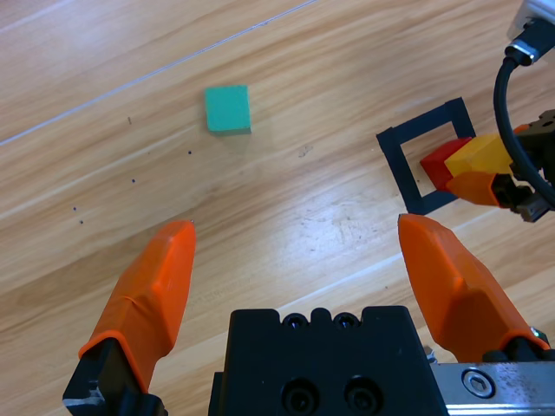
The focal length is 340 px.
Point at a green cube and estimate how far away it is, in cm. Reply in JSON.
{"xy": [227, 107], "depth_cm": 31.9}
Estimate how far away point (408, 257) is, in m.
0.129
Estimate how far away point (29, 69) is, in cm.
34.7
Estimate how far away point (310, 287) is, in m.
0.378
